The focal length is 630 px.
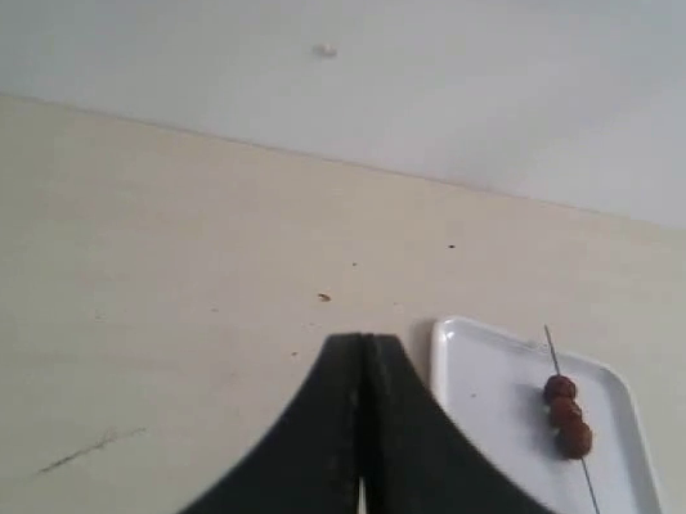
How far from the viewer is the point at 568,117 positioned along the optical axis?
0.675m

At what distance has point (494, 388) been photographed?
0.539 metres

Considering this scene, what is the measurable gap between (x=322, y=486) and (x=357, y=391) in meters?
0.025

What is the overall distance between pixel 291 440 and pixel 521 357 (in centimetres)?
52.5

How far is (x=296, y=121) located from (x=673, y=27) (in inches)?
15.09

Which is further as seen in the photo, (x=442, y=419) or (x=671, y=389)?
(x=671, y=389)

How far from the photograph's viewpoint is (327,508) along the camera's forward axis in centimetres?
6.7

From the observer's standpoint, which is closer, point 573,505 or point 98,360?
point 98,360

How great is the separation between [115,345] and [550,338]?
386 millimetres

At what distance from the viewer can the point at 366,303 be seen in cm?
56.2

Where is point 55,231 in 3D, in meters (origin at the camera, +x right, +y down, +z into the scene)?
(-0.226, -0.020, 0.510)

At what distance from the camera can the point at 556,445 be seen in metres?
0.518

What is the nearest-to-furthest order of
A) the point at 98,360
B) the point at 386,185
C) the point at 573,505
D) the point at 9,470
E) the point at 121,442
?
the point at 9,470 < the point at 121,442 < the point at 98,360 < the point at 573,505 < the point at 386,185

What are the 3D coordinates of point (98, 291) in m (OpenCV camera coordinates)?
(-0.182, 0.025, 0.484)

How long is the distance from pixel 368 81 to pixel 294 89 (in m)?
0.075

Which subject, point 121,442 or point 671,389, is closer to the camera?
point 121,442

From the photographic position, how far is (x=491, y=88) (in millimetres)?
638

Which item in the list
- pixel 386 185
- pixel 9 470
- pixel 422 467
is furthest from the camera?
pixel 386 185

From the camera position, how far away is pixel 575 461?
0.514 metres

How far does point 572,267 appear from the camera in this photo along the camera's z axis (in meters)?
0.700

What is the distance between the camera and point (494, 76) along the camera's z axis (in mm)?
627

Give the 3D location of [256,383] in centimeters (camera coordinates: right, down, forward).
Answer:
(-6.2, 9.2, 47.1)

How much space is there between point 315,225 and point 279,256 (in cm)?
6.1
